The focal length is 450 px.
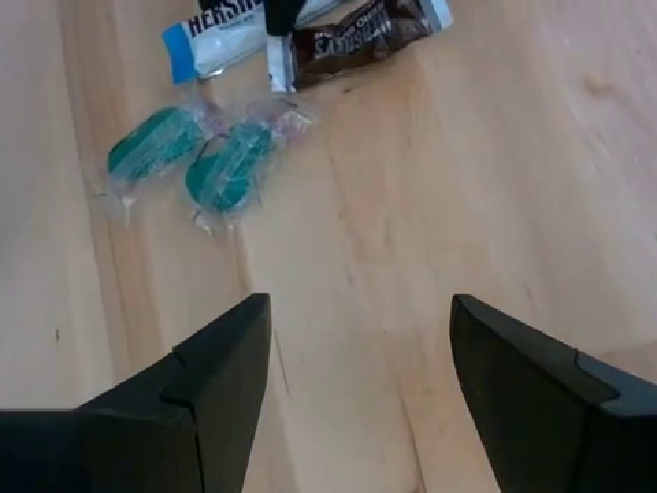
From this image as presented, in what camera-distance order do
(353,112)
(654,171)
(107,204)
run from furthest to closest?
(107,204) → (353,112) → (654,171)

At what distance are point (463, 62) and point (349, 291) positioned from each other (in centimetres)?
9.9

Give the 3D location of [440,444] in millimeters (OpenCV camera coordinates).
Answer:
(38, 67, 150)

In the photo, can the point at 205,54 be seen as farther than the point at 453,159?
Yes

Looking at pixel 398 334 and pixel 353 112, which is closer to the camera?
pixel 398 334

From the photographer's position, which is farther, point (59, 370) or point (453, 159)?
point (59, 370)

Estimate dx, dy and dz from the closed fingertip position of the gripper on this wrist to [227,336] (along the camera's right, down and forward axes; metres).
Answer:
(-0.029, -0.001, -0.027)

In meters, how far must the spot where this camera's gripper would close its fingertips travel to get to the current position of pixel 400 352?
0.06

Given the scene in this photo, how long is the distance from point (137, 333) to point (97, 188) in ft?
0.24

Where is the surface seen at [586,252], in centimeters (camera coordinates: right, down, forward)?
(8.6, 0.2, 14.8)

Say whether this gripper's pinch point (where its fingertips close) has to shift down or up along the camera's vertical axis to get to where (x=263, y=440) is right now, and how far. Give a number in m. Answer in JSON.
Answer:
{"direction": "down", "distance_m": 0.054}

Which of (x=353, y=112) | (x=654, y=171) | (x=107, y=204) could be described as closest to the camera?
(x=654, y=171)

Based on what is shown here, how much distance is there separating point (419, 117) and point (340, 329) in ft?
0.28

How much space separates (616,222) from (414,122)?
0.08m

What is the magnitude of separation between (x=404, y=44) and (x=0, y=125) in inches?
8.35

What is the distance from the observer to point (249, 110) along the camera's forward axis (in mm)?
193

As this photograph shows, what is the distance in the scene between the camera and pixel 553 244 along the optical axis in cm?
15.2

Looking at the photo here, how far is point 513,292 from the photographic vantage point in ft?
0.50

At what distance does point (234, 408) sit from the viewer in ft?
0.26

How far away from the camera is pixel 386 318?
16.2 cm

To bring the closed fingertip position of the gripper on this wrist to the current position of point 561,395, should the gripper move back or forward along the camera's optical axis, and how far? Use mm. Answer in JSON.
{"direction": "back", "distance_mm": 45}

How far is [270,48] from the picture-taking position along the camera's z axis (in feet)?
0.60

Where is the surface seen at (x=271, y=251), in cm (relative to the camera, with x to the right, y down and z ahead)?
(-2.3, 0.2, 17.9)

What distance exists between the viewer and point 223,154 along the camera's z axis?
18.1 cm

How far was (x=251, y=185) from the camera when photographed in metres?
0.18

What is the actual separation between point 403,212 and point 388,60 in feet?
0.21

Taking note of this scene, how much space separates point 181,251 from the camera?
0.19m
